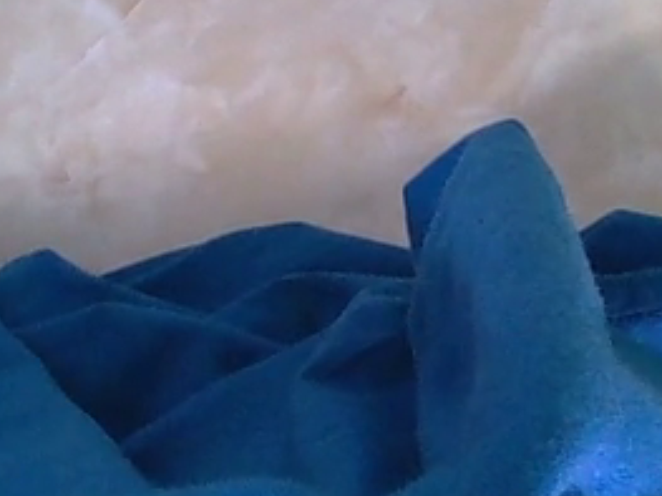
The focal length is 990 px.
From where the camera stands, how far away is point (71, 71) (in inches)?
17.38

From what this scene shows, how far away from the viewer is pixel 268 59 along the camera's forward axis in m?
0.391

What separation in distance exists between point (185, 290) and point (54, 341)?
4.6 cm

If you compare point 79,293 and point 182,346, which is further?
point 79,293

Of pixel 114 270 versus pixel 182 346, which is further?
pixel 114 270

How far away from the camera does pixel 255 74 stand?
0.392 meters

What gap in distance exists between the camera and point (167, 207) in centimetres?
39.5

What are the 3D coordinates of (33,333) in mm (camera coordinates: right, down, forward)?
(-100, 29, 347)

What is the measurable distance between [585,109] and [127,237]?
186 millimetres

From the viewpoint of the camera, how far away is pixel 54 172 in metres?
0.430

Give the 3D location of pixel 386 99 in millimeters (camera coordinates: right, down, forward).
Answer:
(21, -53, 359)

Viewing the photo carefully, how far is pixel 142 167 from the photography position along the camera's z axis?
407 mm

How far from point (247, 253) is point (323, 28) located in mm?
94

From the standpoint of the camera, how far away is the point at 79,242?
0.412 m

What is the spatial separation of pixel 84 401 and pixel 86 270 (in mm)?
91

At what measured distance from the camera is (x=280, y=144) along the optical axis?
0.377m

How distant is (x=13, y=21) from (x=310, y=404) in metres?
0.283

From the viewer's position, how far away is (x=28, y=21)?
464mm

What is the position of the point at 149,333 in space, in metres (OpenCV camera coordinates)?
(-0.057, 0.027, 0.324)

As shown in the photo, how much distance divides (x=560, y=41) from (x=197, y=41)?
154 mm
